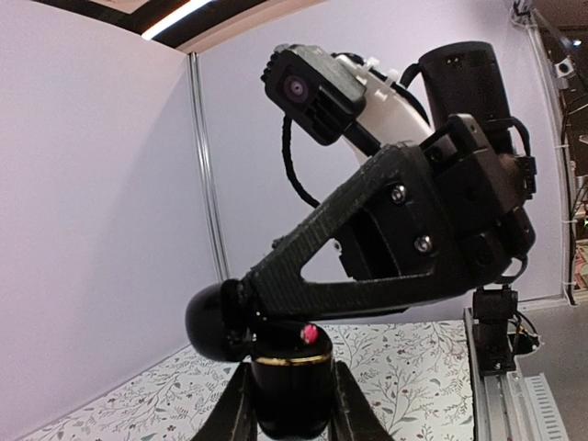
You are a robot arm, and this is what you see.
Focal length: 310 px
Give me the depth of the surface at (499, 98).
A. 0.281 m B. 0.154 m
B.
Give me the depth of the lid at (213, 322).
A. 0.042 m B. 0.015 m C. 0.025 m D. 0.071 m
D.
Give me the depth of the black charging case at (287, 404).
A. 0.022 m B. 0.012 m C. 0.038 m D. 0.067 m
D.
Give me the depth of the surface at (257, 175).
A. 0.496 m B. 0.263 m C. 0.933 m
C.
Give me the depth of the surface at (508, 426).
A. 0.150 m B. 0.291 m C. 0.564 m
B.
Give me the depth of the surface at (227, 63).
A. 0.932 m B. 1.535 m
A.
